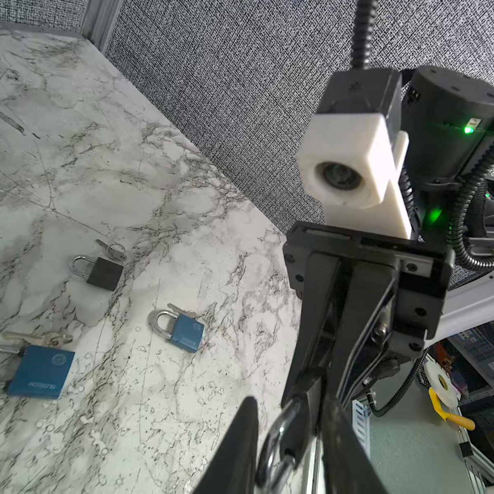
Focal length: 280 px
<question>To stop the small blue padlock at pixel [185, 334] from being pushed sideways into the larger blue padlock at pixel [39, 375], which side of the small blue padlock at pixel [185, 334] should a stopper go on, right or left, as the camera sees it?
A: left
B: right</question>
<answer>A</answer>
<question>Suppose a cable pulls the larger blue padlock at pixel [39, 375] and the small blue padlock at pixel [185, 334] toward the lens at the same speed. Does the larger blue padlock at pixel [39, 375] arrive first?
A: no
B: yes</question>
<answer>B</answer>
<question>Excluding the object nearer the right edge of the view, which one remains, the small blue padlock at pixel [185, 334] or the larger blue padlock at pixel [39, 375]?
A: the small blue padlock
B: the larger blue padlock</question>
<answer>B</answer>
